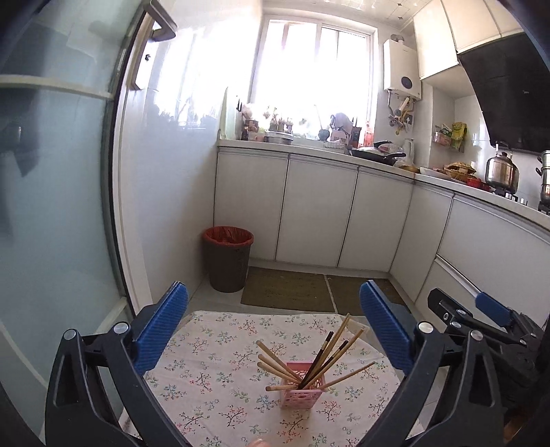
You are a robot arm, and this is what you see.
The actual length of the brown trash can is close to 37cm.
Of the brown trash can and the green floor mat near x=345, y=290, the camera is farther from the green floor mat.
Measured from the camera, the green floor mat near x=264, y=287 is 117cm away.
